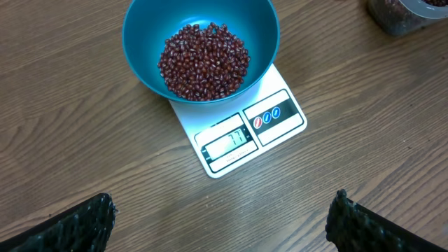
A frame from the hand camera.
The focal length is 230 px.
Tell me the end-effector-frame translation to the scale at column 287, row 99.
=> Move the gripper 8.5 centimeters to the right, 3.2 centimeters down and 22.5 centimeters forward.
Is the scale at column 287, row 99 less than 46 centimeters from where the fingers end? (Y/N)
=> Y
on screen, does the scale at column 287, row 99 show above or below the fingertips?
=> In the camera image, the scale at column 287, row 99 is above the fingertips.
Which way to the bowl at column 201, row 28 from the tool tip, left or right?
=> Left, judging by the image.
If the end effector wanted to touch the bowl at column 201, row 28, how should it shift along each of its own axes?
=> The TCP reaches the bowl at column 201, row 28 after a tool-frame translation of 3.3 centimeters to the left, 5.6 centimeters up and 27.0 centimeters forward.
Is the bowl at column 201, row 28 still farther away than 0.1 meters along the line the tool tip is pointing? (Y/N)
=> Y
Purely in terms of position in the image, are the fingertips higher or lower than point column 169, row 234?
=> In the image, the fingertips appear higher than point column 169, row 234.
